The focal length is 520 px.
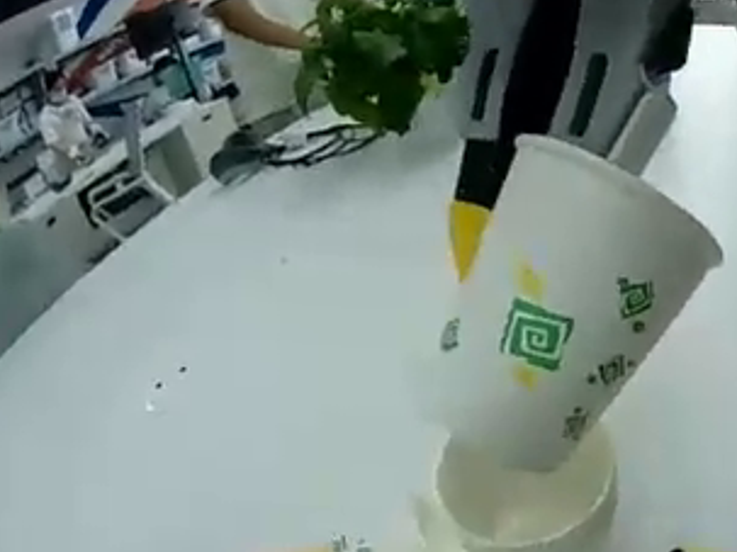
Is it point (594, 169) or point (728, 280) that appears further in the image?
point (728, 280)

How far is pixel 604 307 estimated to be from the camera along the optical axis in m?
0.121

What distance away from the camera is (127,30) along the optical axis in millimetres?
3506

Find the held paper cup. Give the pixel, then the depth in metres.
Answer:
(565, 331), 0.125 metres

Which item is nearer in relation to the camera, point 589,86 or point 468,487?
point 589,86

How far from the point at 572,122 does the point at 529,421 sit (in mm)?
91

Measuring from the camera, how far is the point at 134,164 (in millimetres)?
2286

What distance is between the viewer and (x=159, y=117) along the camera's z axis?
3.501 m

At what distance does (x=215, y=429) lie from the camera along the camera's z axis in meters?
0.434

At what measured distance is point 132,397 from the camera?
526mm

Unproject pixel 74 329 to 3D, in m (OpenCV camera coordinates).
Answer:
(-0.503, 0.074, 0.760)

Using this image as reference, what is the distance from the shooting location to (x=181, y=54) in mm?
3924

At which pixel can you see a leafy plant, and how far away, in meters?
(395, 52), 0.714 meters

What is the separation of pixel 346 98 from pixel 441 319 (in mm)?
520

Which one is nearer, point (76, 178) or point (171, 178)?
point (76, 178)

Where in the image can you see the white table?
[149, 443]

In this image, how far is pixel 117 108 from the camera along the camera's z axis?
4.464 meters

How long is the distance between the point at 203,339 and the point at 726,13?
11.408ft

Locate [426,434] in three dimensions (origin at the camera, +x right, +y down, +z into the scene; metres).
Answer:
(0.039, 0.112, 0.352)

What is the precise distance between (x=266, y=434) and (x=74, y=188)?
267.7 centimetres
